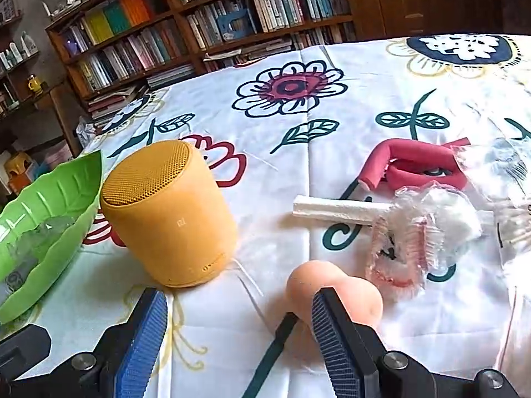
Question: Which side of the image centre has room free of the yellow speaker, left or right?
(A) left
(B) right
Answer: (B) right

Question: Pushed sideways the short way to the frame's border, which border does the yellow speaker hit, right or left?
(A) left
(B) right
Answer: (A) left

